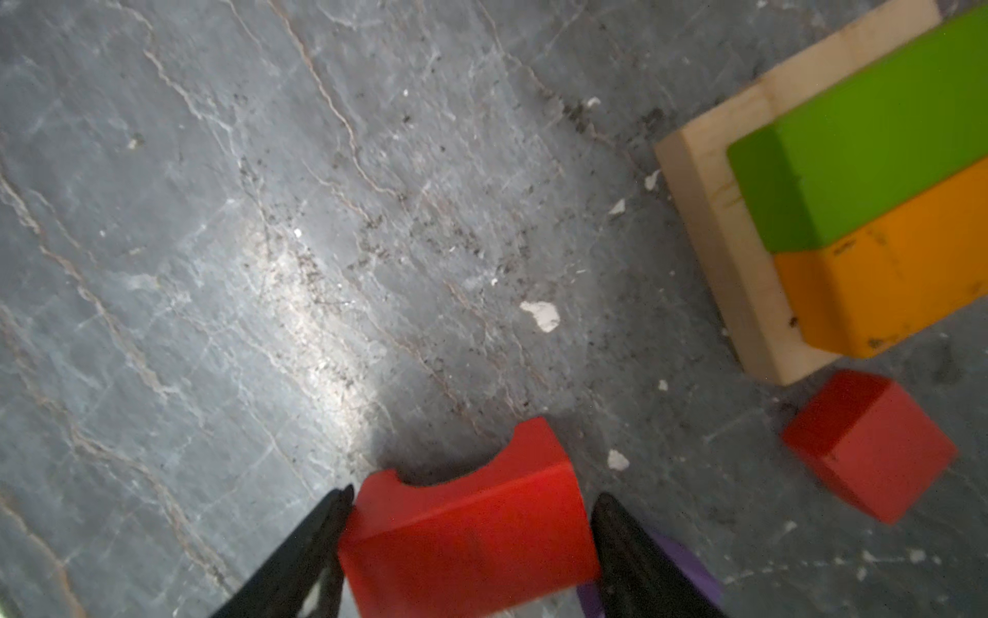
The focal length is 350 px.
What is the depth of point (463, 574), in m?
0.082
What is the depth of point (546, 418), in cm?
11.2
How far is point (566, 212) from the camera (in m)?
0.107
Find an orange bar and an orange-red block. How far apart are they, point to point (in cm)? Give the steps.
Orange bar: pixel (869, 288), depth: about 8.2 cm
Orange-red block: pixel (464, 548), depth: about 8.2 cm
Difference in the image plane: about 11.2 cm
Depth difference = 8.2 - 8.2 = 0.0 cm
Straight-line distance = sqrt(difference in the image plane^2 + depth difference^2) = sqrt(11.2^2 + 0.0^2) = 11.2 cm
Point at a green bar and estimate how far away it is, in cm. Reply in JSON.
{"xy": [842, 174], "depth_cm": 7.9}
